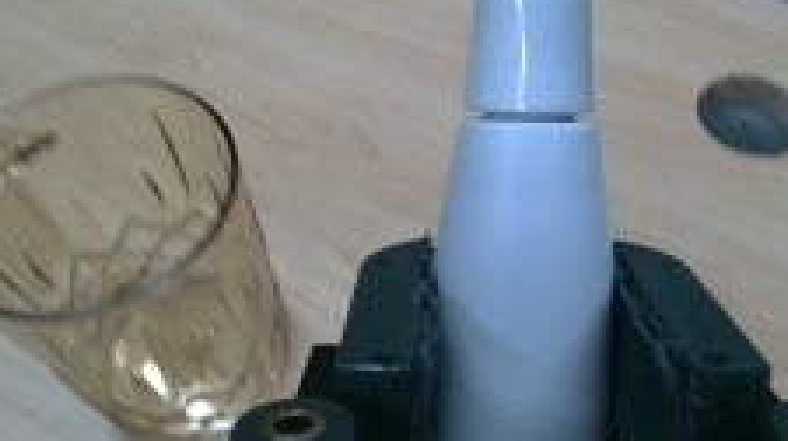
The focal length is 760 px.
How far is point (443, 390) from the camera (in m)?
0.09
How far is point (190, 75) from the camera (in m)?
0.35
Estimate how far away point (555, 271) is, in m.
0.09
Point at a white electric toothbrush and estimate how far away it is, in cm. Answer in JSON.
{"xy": [527, 229], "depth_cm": 8.8}
